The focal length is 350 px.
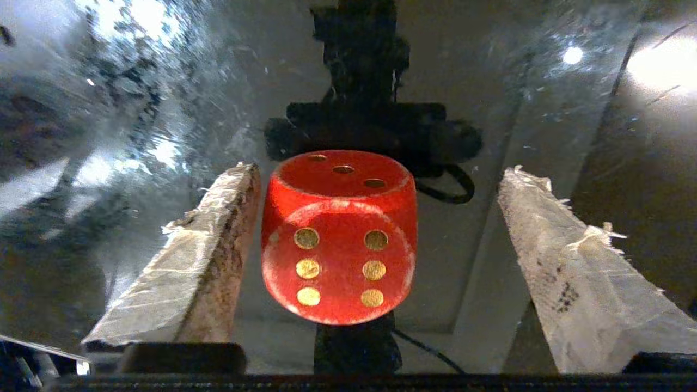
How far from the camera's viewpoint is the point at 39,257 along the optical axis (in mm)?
176

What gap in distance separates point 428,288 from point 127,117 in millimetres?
162

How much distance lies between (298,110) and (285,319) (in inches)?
4.35

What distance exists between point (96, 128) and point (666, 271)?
28.2cm

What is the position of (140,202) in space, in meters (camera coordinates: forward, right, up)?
(0.165, -0.098, -0.002)

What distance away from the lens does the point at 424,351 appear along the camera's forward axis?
19.4 cm

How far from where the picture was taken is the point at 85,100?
0.149 metres

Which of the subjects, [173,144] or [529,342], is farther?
[529,342]

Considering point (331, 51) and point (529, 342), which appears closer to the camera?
point (331, 51)

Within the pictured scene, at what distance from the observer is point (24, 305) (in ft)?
0.611

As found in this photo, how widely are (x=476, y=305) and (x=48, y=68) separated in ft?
0.733

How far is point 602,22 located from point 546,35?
2.1cm

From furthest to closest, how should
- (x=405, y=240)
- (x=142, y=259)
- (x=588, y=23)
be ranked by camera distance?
(x=142, y=259), (x=588, y=23), (x=405, y=240)

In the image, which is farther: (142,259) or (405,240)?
(142,259)

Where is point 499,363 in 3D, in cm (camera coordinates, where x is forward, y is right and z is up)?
(19.6, 8.6, -9.3)

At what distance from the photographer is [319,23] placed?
0.136 metres

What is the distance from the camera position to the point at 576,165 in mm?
155

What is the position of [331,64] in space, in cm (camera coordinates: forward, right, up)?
(14.2, -0.6, 5.4)

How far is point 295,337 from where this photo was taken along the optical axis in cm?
19.3

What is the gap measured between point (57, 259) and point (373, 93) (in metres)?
0.177

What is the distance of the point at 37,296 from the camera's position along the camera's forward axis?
184mm

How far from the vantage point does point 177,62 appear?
14.3 cm

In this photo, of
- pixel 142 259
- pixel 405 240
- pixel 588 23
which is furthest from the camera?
pixel 142 259
